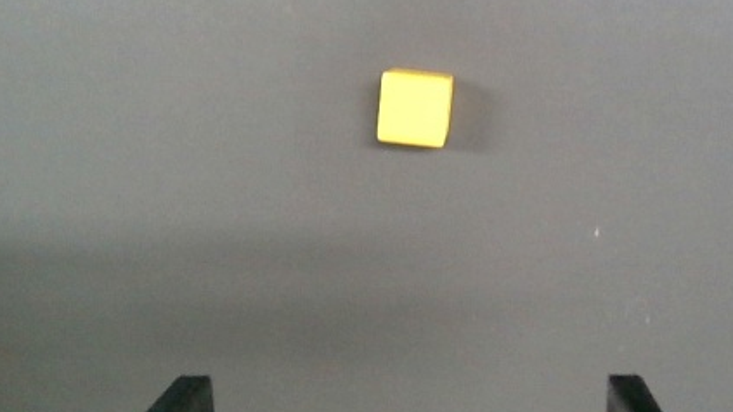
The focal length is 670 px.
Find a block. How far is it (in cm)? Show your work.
Location: (415, 97)
Endpoints: (411, 144), (418, 71)
Apparent size = √((418 − 411)² + (144 − 71)²) = 73 px
True size ≈ 5.4 cm
Depth = focal length × true size / apparent size = 670 × 5.4 / 73 = 49.6 cm
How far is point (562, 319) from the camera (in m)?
0.568
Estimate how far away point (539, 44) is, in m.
0.532
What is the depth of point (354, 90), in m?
0.546
